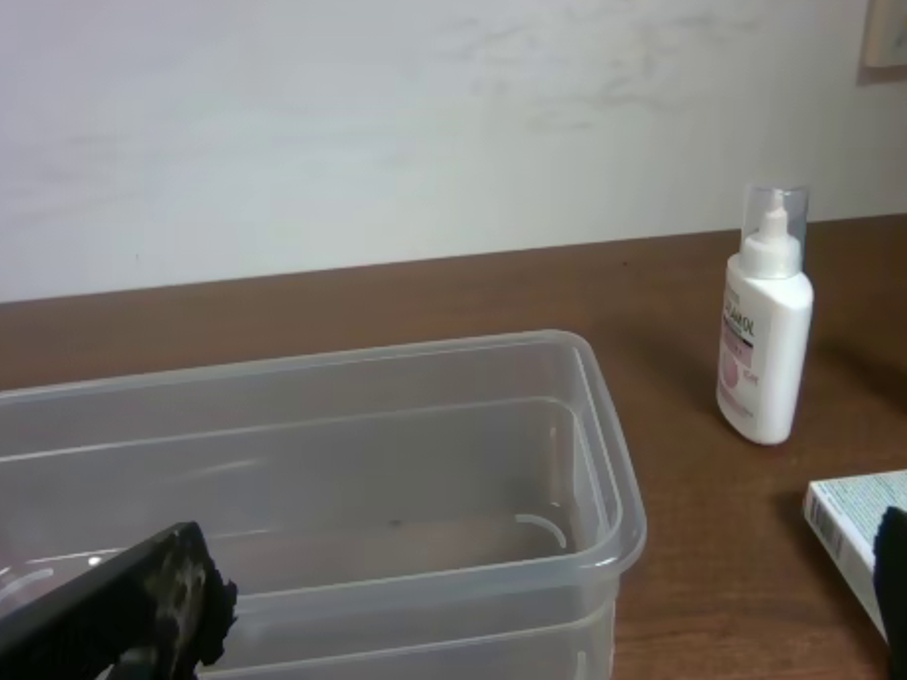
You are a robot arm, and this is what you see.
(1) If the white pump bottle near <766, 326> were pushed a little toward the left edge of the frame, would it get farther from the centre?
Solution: no
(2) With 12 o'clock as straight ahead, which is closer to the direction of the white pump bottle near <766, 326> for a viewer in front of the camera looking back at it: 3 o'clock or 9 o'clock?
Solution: 9 o'clock
